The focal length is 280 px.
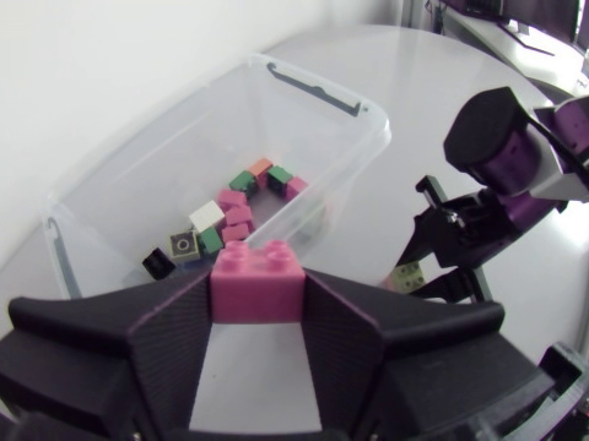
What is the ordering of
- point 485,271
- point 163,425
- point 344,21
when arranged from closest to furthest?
point 163,425
point 485,271
point 344,21

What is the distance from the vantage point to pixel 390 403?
0.04m

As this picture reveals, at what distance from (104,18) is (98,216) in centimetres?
34.0

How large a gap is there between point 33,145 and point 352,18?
1.05 meters

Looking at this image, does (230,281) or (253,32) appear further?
(253,32)

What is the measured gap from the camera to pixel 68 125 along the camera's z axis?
1.121 ft

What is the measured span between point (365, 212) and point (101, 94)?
0.48 metres

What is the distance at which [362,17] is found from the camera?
85.6cm

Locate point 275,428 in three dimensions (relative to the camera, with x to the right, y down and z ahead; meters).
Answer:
(-0.011, 0.226, 0.240)

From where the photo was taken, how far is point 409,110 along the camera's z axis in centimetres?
46.7

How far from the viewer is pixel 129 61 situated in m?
0.37

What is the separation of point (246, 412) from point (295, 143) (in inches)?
12.39

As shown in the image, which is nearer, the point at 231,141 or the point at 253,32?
the point at 231,141

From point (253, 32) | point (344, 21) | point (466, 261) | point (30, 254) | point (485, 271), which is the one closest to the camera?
point (466, 261)

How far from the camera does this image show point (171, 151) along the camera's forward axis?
268 millimetres

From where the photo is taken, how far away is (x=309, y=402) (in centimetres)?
25.4

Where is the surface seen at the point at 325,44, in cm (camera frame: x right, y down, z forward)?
(9.5, -44.8, 61.2)

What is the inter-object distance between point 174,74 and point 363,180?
417 mm

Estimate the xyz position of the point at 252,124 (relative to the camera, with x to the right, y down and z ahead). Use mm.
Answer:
(-51, -120, 330)

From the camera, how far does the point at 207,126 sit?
0.29m

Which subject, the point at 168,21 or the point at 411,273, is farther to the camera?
the point at 168,21

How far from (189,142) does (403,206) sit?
288 mm

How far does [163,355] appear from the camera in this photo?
5.2cm
